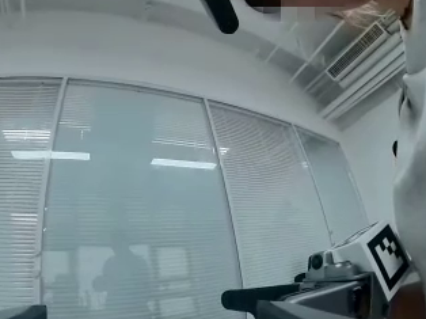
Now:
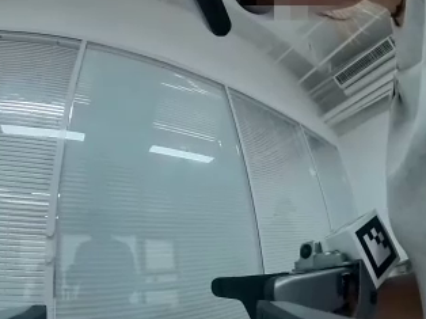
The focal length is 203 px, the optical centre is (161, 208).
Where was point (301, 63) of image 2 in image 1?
[292, 59]
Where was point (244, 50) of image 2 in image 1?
[230, 56]
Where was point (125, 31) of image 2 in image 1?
[103, 61]
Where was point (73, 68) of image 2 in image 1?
[55, 106]
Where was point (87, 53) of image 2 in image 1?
[68, 88]
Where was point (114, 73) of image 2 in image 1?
[91, 106]
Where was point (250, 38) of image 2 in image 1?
[235, 43]
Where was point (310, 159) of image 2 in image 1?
[304, 159]
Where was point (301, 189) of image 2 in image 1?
[291, 192]
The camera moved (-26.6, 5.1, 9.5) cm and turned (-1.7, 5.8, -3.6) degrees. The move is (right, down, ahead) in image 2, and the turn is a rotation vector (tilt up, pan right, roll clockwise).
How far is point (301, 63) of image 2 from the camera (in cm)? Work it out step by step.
Same point in image 1: (292, 59)
Lens distortion: too large to triangulate
Depth ≈ 220.1 cm
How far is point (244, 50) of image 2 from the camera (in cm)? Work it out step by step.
Same point in image 1: (230, 56)
Lens distortion: too large to triangulate
Depth ≈ 193.3 cm
